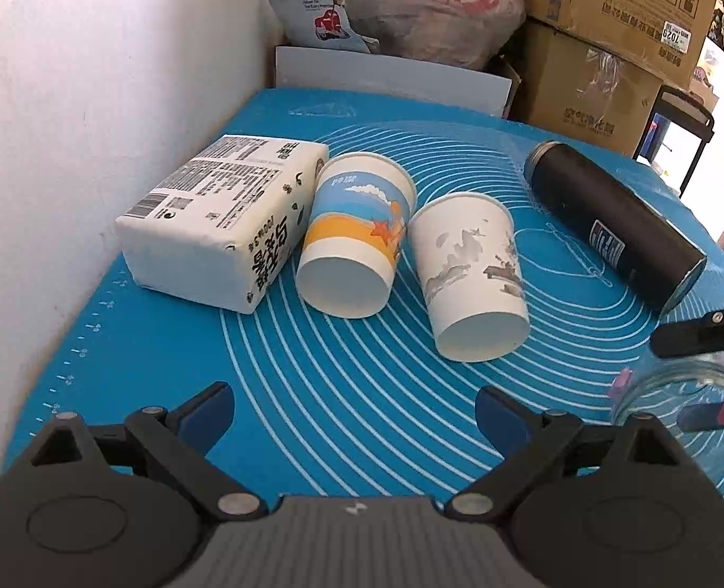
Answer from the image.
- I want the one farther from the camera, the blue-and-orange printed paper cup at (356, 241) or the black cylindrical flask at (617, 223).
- It's the black cylindrical flask.
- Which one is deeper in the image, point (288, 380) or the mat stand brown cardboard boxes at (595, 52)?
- The mat stand brown cardboard boxes at (595, 52) sits farther back.
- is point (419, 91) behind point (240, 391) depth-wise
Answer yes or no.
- Yes
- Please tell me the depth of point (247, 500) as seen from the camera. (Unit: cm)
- That's 6.0 cm.
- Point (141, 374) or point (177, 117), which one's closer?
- Point (141, 374) is closer to the camera.
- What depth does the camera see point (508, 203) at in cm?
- 35.4 cm from the camera.
